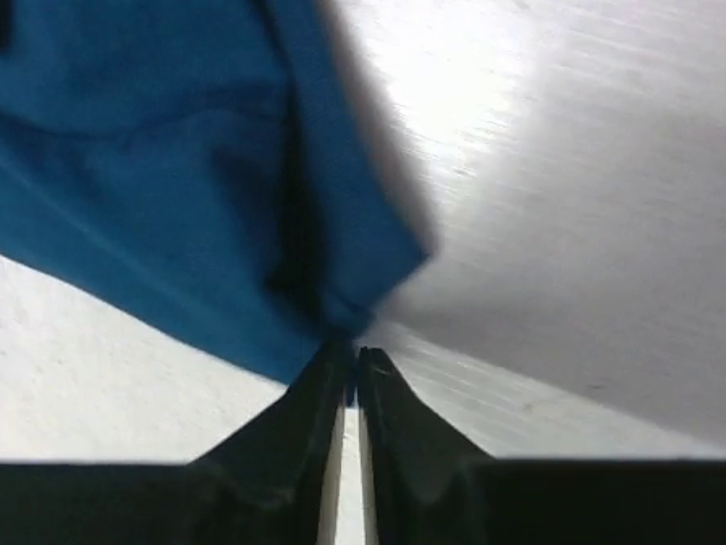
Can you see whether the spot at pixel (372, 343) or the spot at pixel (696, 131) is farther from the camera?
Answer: the spot at pixel (372, 343)
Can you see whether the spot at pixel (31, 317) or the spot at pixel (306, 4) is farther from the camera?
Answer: the spot at pixel (31, 317)
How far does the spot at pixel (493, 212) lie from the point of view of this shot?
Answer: 12.9 centimeters
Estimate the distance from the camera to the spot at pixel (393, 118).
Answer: 12.9 centimeters
